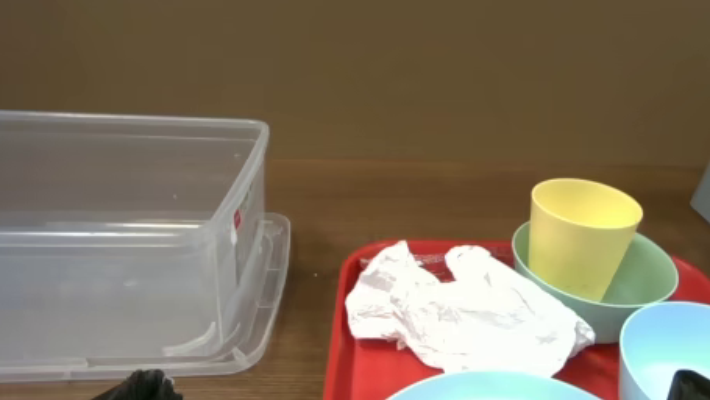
If the robot picked up the white napkin @ (x=479, y=322), it would carry it to the pale green small bowl @ (x=646, y=278) by moving it to the right in the frame.
The vertical direction in the picture that takes the yellow cup to the white napkin @ (x=479, y=322) is down.
To line up with the yellow cup, the gripper should sidestep right.
